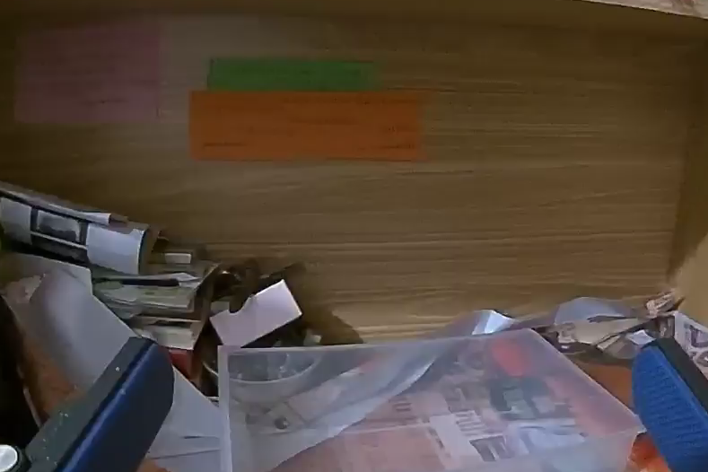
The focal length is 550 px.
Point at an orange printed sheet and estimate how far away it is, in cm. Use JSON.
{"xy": [230, 126], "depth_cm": 46.8}
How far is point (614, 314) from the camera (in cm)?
58.9
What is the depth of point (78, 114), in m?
0.431
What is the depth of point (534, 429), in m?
0.414
